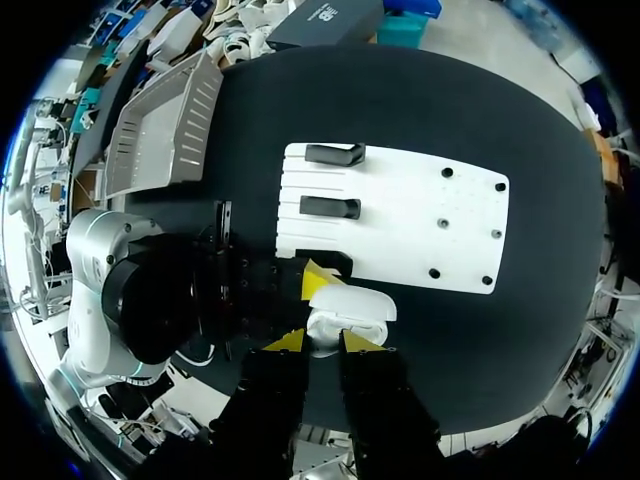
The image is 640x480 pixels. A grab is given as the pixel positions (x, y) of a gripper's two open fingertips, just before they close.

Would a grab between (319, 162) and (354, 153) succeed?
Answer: No

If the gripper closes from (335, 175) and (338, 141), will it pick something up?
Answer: Yes

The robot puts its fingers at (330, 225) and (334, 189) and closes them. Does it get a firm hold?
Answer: Yes

